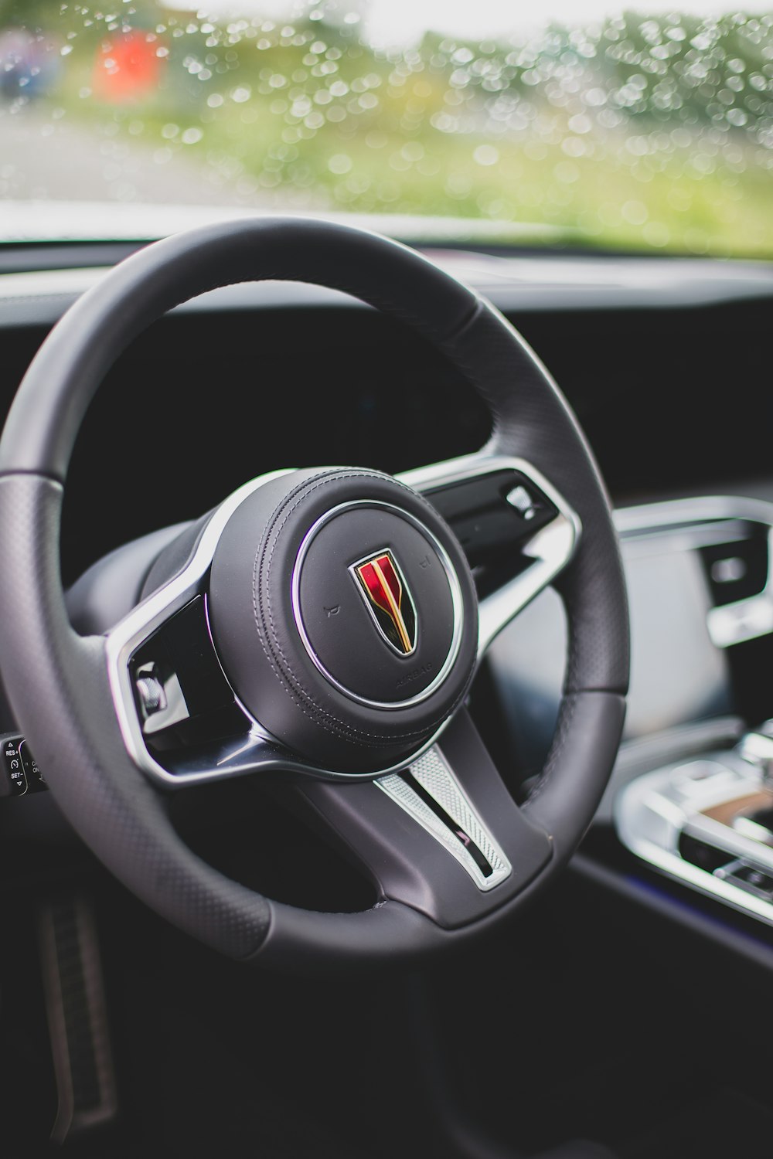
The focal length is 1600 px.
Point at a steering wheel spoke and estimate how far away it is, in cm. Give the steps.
Pixel: (437, 831)
Edges: (301, 785), (546, 864)
Apparent size = √((546 - 301)² + (864 - 785)²) = 257 px
Physical size ≈ 14.6 cm
Distance from the camera = focal length × physical size / apparent size = 1600 × 14.6 / 257 = 90.9 cm
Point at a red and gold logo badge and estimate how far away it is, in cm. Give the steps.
Pixel: (387, 599)
Edges: (370, 555), (409, 655)
Apparent size = √((409 - 370)² + (655 - 555)²) = 107 px
Physical size ≈ 5.9 cm
Distance from the camera = focal length × physical size / apparent size = 1600 × 5.9 / 107 = 88.2 cm
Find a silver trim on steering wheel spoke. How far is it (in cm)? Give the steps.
Pixel: (536, 547)
Edges: (473, 454), (533, 598)
Apparent size = √((533 - 473)² + (598 - 454)²) = 156 px
Physical size ≈ 9.8 cm
Distance from the camera = focal length × physical size / apparent size = 1600 × 9.8 / 156 = 100.5 cm
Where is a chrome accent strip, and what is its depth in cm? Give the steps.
Pixel: (155, 620)
Edges: (125, 746), (253, 479)
Apparent size = √((253 - 125)² + (746 - 479)²) = 296 px
Physical size ≈ 15.5 cm
Distance from the camera = focal length × physical size / apparent size = 1600 × 15.5 / 296 = 83.8 cm
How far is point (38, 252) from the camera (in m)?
1.225
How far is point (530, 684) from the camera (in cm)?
120.1
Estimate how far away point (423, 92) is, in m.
1.454
